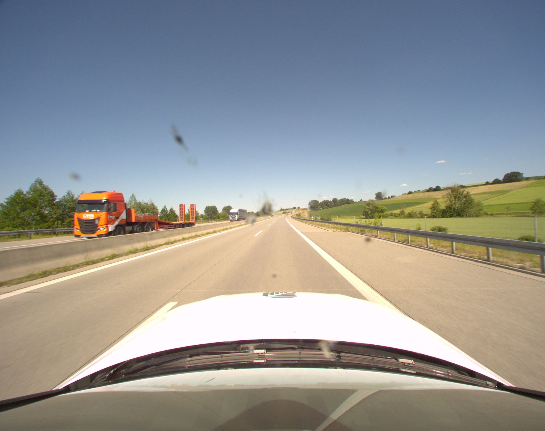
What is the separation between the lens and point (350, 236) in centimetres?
1427

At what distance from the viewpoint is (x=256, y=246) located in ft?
33.7

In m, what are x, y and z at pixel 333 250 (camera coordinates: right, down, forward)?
(2.65, 1.51, 8.79)

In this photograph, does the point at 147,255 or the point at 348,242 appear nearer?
the point at 147,255

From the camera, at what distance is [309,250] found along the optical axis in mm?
8827

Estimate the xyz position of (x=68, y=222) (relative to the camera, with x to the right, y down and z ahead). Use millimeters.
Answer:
(-22503, 730, 23066)

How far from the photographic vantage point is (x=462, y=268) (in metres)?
5.56

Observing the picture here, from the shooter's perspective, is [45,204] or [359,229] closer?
[359,229]

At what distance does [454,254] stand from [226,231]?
1900cm

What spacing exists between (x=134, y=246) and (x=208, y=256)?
4.00m

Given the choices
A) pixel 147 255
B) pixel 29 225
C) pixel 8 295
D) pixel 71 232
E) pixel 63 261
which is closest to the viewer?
pixel 8 295

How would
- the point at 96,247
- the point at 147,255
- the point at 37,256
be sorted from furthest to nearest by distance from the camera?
1. the point at 147,255
2. the point at 96,247
3. the point at 37,256

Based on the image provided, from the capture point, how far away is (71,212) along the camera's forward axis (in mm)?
25499

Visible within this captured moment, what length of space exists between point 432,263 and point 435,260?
38cm

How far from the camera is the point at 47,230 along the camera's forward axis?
61.3ft

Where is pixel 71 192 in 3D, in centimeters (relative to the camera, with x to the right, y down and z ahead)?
(-2424, -269, 2515)

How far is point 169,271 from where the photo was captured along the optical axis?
5.77 m

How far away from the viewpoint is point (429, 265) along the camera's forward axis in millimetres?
5925

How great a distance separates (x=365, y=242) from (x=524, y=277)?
6413 mm

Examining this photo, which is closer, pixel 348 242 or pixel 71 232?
pixel 348 242

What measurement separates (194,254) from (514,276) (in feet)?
32.3

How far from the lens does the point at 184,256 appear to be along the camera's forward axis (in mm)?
8028

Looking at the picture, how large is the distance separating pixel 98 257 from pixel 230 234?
35.5ft
